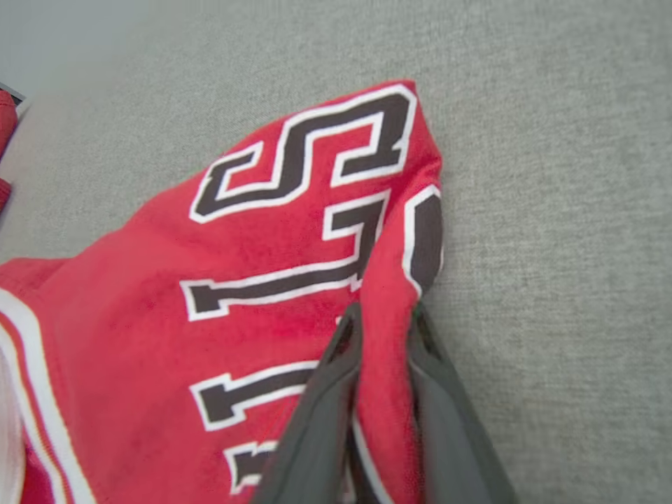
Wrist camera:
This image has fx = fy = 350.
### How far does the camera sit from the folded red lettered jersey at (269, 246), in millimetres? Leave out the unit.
95

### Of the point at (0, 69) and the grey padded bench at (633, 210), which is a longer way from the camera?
point at (0, 69)

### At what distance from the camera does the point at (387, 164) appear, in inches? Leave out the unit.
3.6

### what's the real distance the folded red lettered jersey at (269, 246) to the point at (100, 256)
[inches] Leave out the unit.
2.7

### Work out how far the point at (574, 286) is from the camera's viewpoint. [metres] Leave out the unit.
0.081

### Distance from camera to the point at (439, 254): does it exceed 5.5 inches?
no

